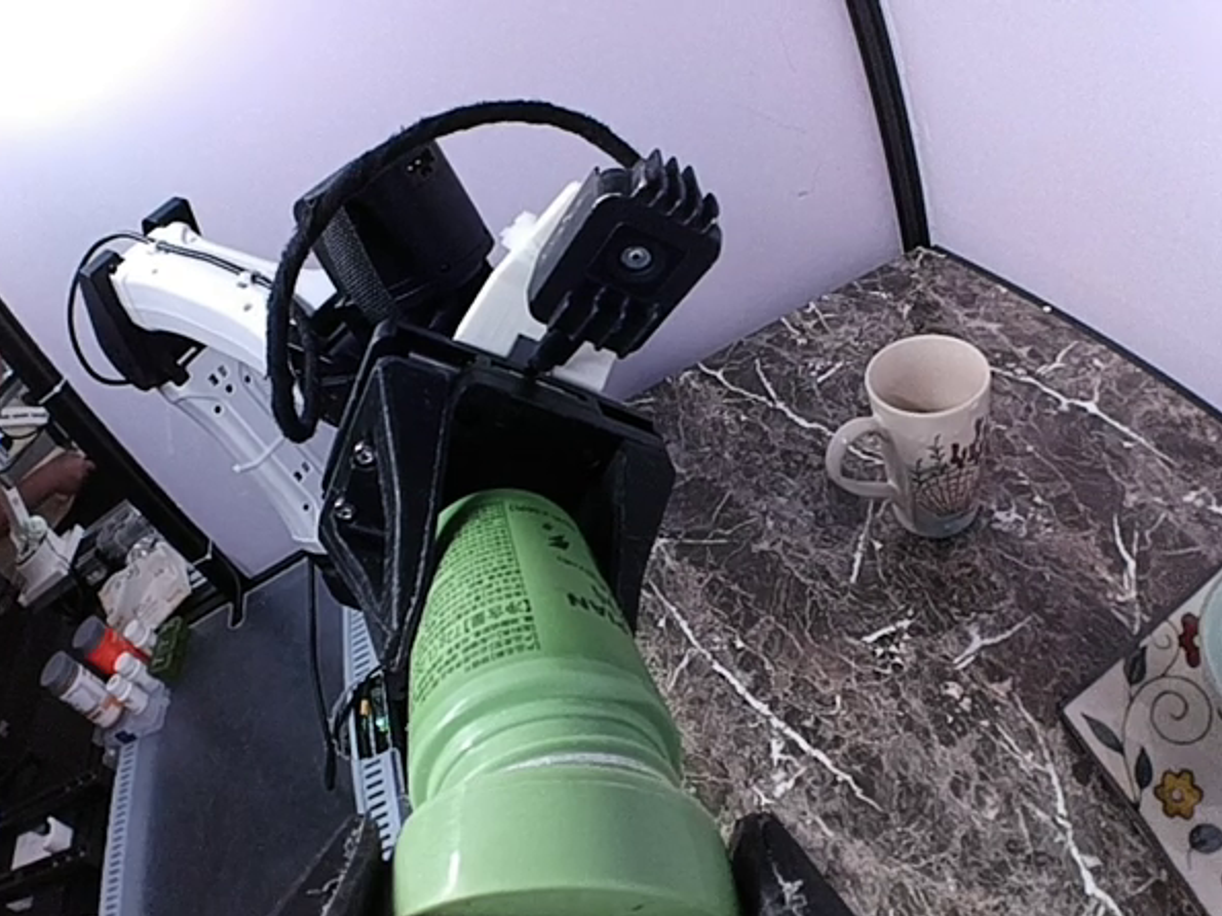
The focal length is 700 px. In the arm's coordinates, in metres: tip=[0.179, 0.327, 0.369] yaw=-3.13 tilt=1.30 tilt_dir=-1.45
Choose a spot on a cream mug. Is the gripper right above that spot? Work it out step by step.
Cream mug: at (927, 422)
Where the gripper would land: (559, 851)
Offset right in the picture ≈ 0.172 m
Offset up in the picture ≈ 0.311 m
Picture right, in the arm's axes = (cos(yaw), sin(yaw)) = (cos(-3.13), sin(-3.13)) = (-1.000, -0.012)
Picture up, in the arm's axes = (-sin(yaw), cos(yaw)) = (0.012, -1.000)
Move = offset right × picture right + offset up × picture up = 0.172 × (-1.000, -0.012) + 0.311 × (0.012, -1.000) = (-0.168, -0.313) m
New position = tip + move = (0.179, 0.327) + (-0.168, -0.313) = (0.011, 0.014) m
Length of the move = √((-0.168)² + (-0.313)²) = 0.355 m
Lined up (within 0.02 m)? 0.355 ≥ 0.02, so no
